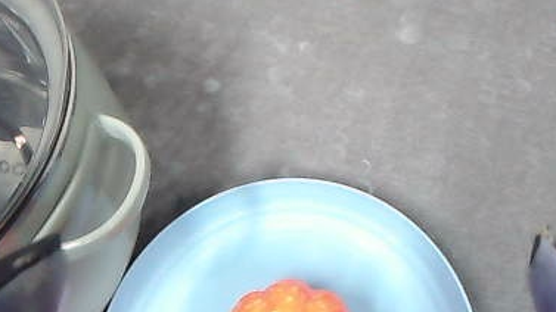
### From the gripper, is the blue plate at (407, 289) toward the right or left edge of the image?
Right.

### Would the gripper's fingertips be short of the blue plate at (407, 289) after a 28 centimeters push forward? Yes or no?
No.

